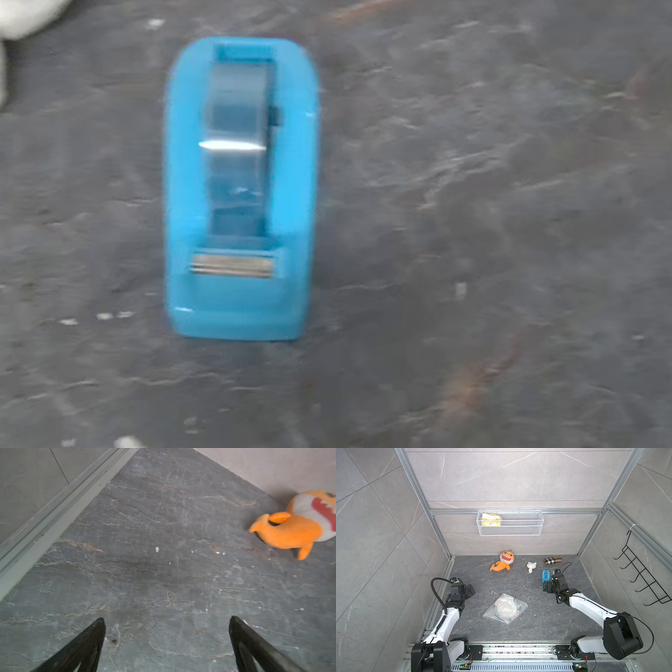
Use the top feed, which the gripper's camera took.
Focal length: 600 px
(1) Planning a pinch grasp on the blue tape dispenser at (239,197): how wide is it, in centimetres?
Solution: 5.3 centimetres
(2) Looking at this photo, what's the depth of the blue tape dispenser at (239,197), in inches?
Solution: 8.0 inches
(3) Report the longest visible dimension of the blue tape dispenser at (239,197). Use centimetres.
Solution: 10.2 centimetres
